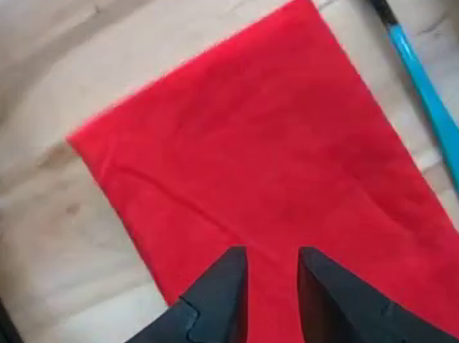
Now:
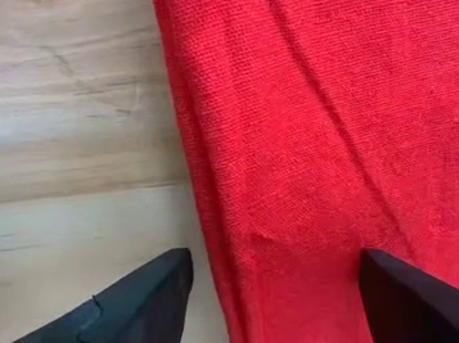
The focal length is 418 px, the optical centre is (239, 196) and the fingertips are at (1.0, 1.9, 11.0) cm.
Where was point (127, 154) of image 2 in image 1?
[125, 270]
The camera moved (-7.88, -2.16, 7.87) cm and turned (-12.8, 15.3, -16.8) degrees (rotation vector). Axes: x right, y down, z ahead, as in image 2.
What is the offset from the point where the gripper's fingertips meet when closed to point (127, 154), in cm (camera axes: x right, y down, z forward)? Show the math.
In image 1: (125, 270)
Lens distortion: small
Without the rotation = (125, 270) rotated by (12.8, -15.3, 16.8) degrees = (-10, 122)
Parallax in x = -10 - 127 = -137 px
Pixels from centre = -10 - 239 = -249 px
Depth = (focal length * move right - pixels from centre * move ahead) / parallax = (418 * (-7.88) - (-249) * 7.87) / (-137) = (-3293.84 - (-1959.63)) / (-137) = -1334.21 / (-137) = 9.7 cm
Right of the camera = (x - centre x) * depth / focal length = (127 - 239) * 9.7 / 418 = -2.6 cm
Down from the camera = (y - centre y) * depth / focal length = (154 - 196) * 9.7 / 418 = -1.0 cm
Offset = (right, down, depth) - fingertips = (-2.6, -1.0, 9.7) - (1.0, 1.9, 11.0) = (-3.6, -2.9, -1.3) cm
Between the fingers? no
